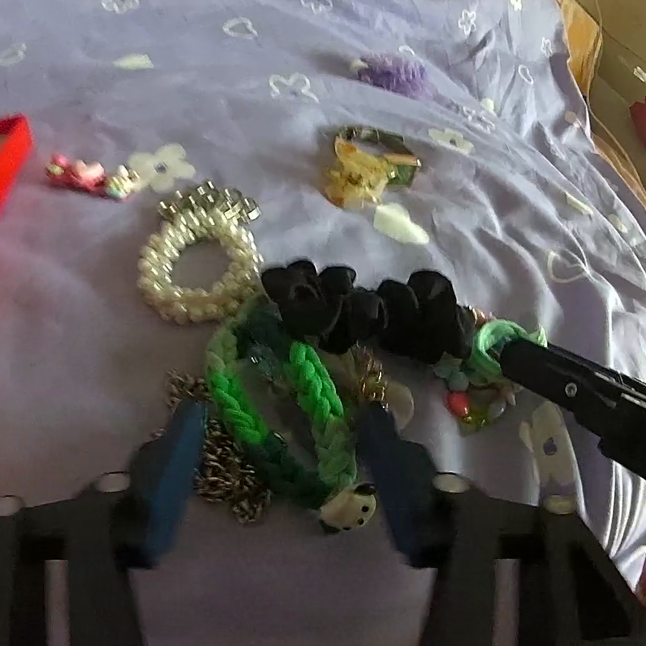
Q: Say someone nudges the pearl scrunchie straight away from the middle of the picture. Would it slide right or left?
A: Left
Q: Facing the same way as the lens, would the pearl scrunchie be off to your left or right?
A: Left
